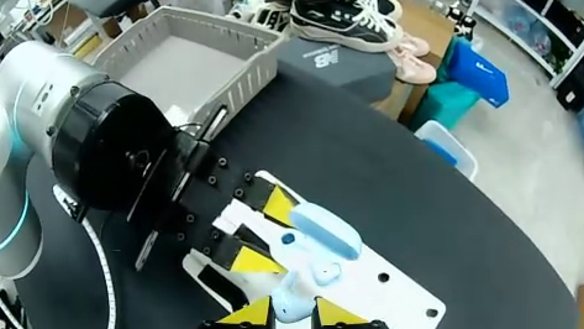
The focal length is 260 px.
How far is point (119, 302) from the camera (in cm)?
28.2
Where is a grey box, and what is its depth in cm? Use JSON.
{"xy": [187, 63], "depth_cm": 42.2}
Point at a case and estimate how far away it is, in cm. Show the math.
Position in the image: (320, 233)
Edge pixels: (294, 208), (360, 251)
Apparent size = √((360 − 294)² + (251 − 208)²) = 79 px
Physical size ≈ 4.5 cm
Distance = focal length × physical size ÷ apparent size = 260 × 4.5 ÷ 79 = 14.8 cm
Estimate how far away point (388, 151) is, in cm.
34.8
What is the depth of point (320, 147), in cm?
35.1
